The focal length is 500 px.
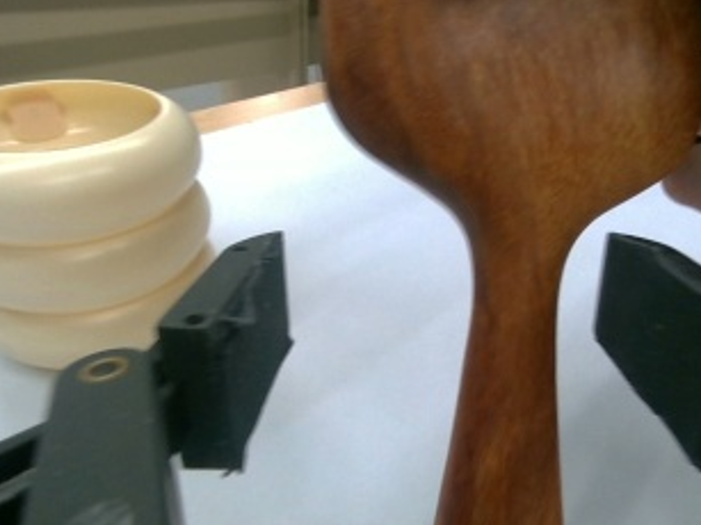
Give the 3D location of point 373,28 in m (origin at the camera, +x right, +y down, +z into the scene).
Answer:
(0.004, -0.039, 0.082)

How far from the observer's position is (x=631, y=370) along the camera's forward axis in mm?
89

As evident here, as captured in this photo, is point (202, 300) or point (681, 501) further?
point (681, 501)

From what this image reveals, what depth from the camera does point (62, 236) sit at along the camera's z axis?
0.605ft

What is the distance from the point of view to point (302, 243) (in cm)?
31.4

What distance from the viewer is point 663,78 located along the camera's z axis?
8.7 centimetres

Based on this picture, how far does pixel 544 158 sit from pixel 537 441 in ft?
0.18

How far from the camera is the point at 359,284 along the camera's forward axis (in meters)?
0.28

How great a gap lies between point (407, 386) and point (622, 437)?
9.5 cm

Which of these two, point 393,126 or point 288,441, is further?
point 288,441

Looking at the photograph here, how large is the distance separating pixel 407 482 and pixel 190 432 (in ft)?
0.44

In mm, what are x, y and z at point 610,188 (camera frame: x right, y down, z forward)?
(51, -15, 93)

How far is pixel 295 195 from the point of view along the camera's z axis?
1.182ft

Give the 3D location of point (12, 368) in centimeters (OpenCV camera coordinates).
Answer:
(-14.7, 4.6, 22.9)

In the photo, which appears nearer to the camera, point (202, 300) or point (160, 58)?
point (202, 300)

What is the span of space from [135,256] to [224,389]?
14.4 centimetres

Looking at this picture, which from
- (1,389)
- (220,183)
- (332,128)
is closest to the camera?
(1,389)

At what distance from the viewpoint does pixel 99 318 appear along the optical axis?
21.0 cm

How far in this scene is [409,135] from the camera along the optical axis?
0.09 m

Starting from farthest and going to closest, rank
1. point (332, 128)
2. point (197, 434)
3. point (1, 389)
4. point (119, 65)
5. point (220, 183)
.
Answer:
point (119, 65), point (332, 128), point (220, 183), point (1, 389), point (197, 434)

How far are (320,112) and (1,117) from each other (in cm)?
29.9

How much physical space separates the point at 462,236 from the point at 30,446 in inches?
11.17

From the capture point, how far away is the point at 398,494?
185mm
